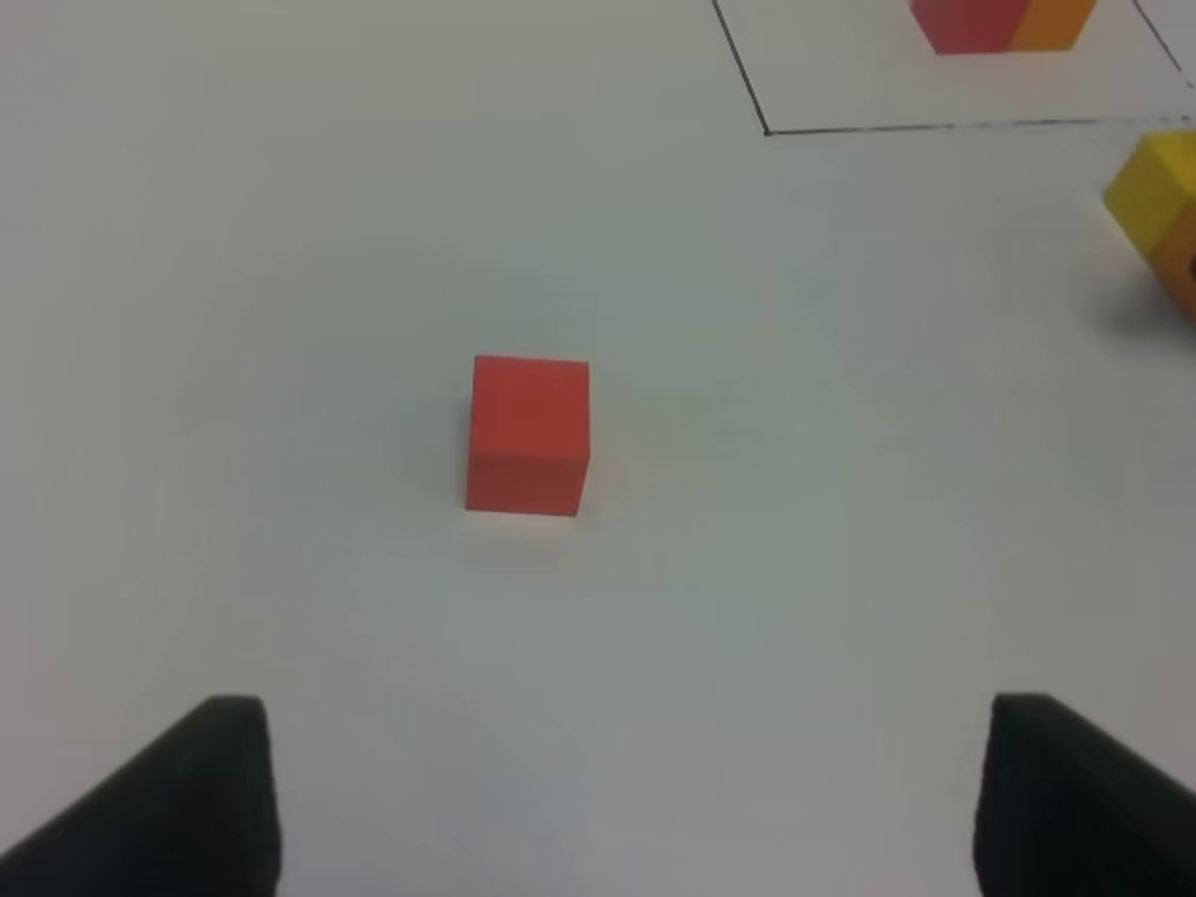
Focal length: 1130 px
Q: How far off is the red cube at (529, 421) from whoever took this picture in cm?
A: 37.5
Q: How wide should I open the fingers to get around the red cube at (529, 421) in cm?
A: 3.9
